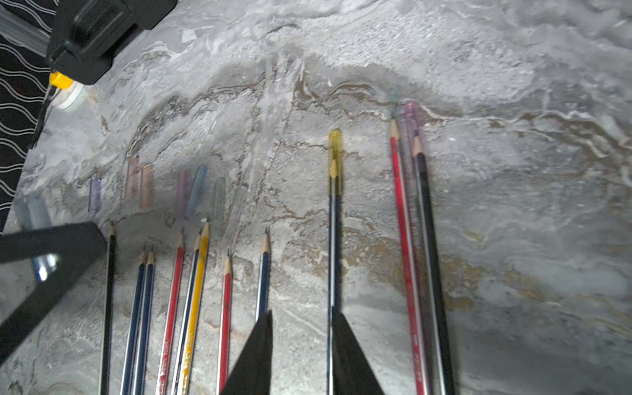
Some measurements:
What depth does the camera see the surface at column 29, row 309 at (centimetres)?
Somewhere near 9.6 cm.
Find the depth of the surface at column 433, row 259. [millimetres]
Around 148 mm.
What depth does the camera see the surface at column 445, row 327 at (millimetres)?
140 mm, roughly.
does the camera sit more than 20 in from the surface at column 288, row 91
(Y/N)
N
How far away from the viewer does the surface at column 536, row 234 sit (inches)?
It's roughly 5.3 in from the lens.
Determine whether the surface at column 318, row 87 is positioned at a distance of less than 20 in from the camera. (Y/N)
Y
